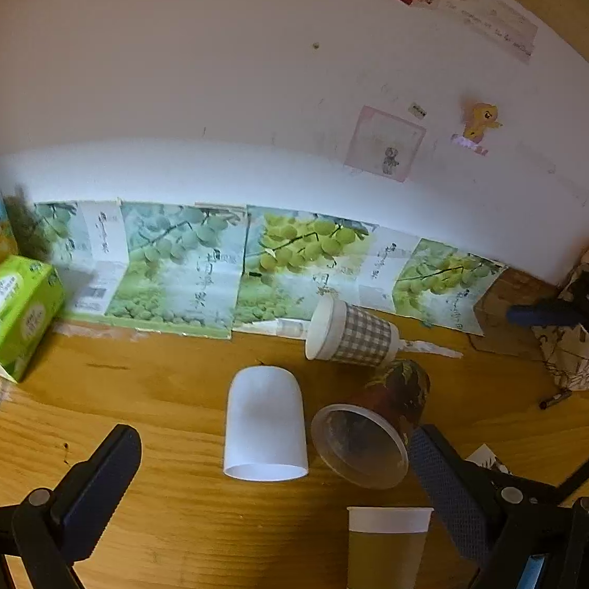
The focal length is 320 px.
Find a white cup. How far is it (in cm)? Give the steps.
Location: (266, 423)
Edge pixels: (226, 423), (304, 423)
Span in pixels = 304 - 226 = 78 px
True span ~ 6.3 cm
Depth = focal length * true span / span in pixels = 320 * 6.3 / 78 = 25.8 cm
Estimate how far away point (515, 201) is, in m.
0.29
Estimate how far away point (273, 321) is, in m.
0.36
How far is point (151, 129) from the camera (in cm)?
26.3
